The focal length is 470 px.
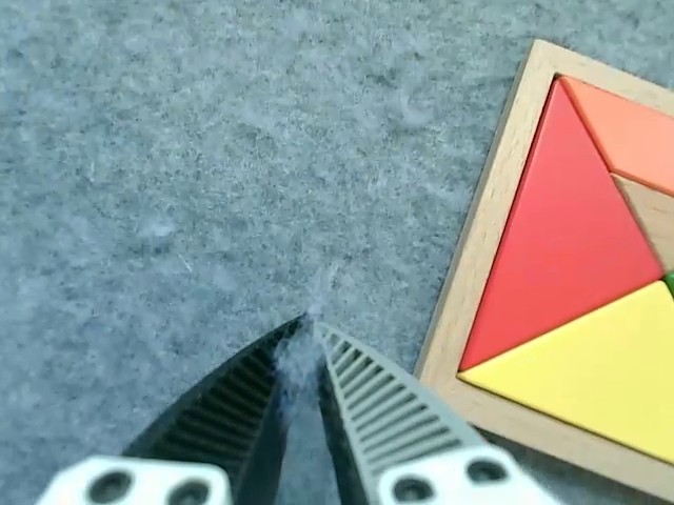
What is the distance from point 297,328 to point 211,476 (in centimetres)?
5.4

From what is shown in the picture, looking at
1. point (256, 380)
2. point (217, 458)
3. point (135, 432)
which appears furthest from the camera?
point (135, 432)

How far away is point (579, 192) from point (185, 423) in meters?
0.125

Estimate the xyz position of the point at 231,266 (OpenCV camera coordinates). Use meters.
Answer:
(-0.032, 0.004, 0.143)

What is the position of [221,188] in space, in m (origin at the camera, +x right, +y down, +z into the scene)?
(-0.035, -0.020, 0.147)

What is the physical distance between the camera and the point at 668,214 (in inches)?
5.67

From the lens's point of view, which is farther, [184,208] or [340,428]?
[184,208]

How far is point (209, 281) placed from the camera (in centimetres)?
14.2

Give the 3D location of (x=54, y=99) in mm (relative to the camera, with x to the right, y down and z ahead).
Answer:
(-88, -48, 149)

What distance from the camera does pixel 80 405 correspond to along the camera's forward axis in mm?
134

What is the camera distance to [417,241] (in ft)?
0.486

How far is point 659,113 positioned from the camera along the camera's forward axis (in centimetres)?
15.1

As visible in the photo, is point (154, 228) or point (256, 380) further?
point (154, 228)

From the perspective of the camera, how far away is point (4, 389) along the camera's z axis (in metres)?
0.133

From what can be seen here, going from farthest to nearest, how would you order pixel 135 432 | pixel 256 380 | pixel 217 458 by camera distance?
pixel 135 432 → pixel 256 380 → pixel 217 458

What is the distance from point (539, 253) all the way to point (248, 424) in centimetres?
9.6

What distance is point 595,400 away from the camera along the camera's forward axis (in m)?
0.133

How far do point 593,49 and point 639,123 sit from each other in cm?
3.3

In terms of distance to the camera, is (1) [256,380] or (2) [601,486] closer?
(1) [256,380]

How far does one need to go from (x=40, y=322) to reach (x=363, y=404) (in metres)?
0.100

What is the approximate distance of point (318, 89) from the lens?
15.5cm

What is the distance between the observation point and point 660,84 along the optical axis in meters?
0.163

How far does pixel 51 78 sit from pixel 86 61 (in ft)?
0.040
